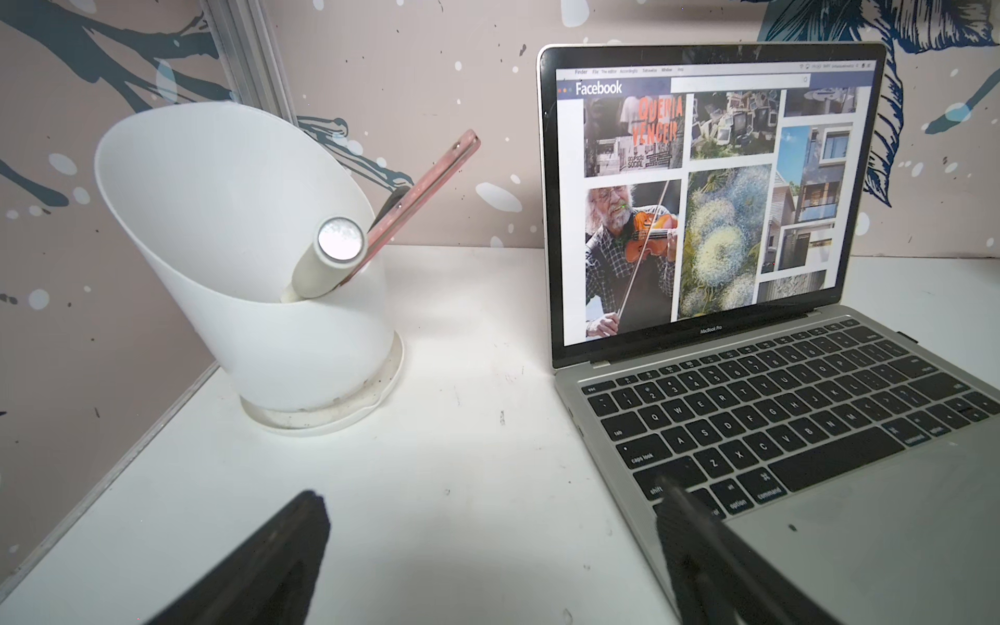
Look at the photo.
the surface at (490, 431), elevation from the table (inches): 0.0
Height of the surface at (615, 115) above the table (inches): 6.6
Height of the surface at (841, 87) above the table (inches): 6.9
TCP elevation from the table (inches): 4.4
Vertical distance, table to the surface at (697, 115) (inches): 6.5
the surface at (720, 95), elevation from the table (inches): 6.9
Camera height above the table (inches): 8.1
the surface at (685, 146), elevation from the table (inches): 5.8
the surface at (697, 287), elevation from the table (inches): 2.0
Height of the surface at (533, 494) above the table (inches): 0.0
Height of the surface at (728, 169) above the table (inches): 5.1
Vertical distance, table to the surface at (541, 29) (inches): 8.6
